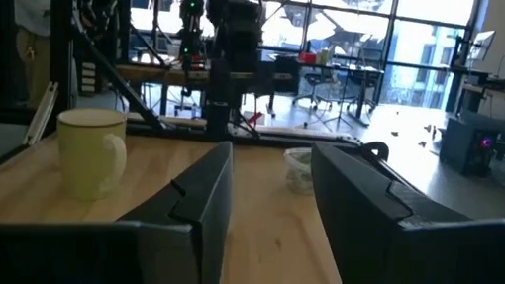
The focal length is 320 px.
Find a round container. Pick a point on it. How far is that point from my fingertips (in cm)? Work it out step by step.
Where the fingertips would meet: at (279, 159), depth ≈ 10.9 cm
Round container: at (297, 155), depth ≈ 59.5 cm
Ahead = object depth - fingertip depth = 59.5 - 10.9 = 48.6 cm
Right of the fingertips ≈ 8.0 cm
Down from the fingertips ≈ 7.7 cm
Total distance = sqrt(ahead^2 + right^2 + down^2) = sqrt(48.6^2 + 8.0^2 + 7.7^2) = 49.9 cm
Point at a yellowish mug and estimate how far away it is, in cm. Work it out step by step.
Pixel: (90, 127)
Edges: (92, 109), (92, 199)
Apparent span = 199 - 109 = 90 px
Real span ≈ 13.2 cm
Distance = focal length * real span / apparent span = 320 * 13.2 / 90 = 46.9 cm
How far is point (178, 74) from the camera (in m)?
1.729
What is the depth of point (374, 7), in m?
4.499
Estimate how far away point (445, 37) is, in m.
4.631
